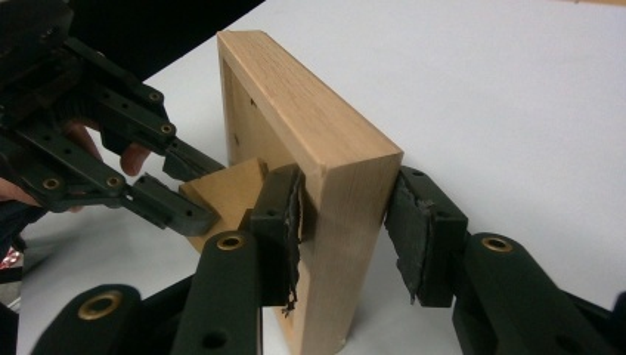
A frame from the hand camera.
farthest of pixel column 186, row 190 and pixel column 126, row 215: Pixel column 126, row 215.
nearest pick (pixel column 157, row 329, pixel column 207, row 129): Pixel column 157, row 329.
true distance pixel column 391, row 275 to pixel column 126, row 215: 24 centimeters.
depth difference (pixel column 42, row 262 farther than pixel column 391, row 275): 11 centimeters.
